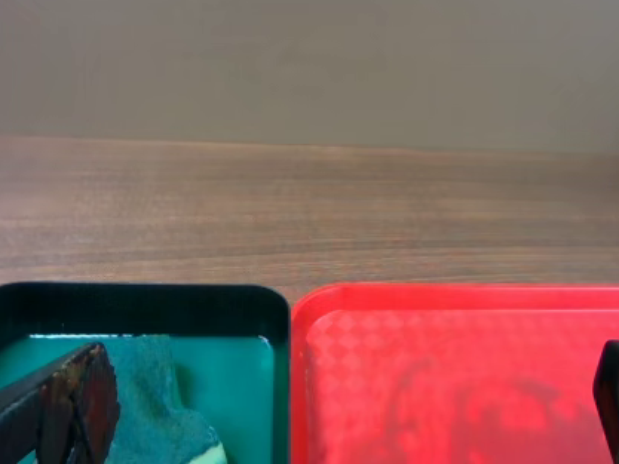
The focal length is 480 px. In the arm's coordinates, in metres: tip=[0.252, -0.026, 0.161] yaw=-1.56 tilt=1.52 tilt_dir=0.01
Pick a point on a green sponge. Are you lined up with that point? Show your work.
Green sponge: pixel (166, 435)
Where the gripper would land if it went straight down: below the picture
Offset right in the picture ≈ -0.074 m
Offset up in the picture ≈ 0.075 m
Picture right, in the arm's axes = (cos(yaw), sin(yaw)) = (cos(-1.56), sin(-1.56)) = (0.011, -1.000)
Picture up, in the arm's axes = (-sin(yaw), cos(yaw)) = (1.000, 0.011)
Move = offset right * picture right + offset up * picture up = -0.074 * (0.011, -1.000) + 0.075 * (1.000, 0.011) = (0.074, 0.075) m
Goal = tip + move = (0.252, -0.026) + (0.074, 0.075) = (0.326, 0.049) m
Length of the move = sqrt(0.074^2 + 0.075^2) = 0.105 m
Lined up (within 0.02 m)? 0.105 >= 0.02, so no
